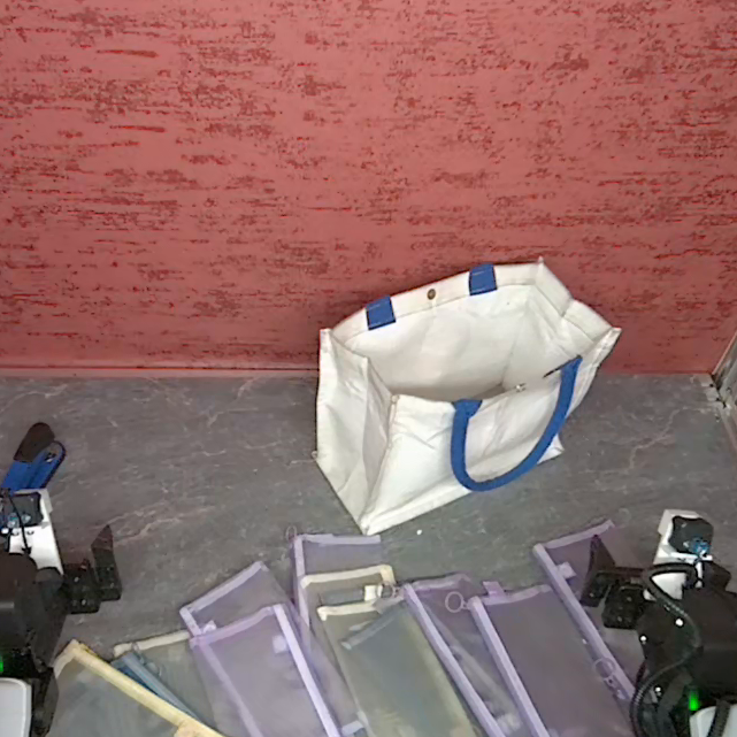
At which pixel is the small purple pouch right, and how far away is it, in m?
(565, 560), 1.022 m
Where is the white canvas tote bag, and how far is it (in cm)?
(473, 378), 114.4 cm
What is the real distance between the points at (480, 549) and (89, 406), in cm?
57.8
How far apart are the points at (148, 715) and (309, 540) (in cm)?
29.2
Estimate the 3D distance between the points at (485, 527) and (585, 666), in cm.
21.0
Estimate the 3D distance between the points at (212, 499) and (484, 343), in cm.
41.0
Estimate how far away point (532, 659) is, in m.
0.95
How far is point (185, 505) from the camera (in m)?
1.09
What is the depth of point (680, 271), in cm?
112.4
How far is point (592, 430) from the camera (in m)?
1.19
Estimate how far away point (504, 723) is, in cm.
87.2
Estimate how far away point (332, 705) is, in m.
0.88
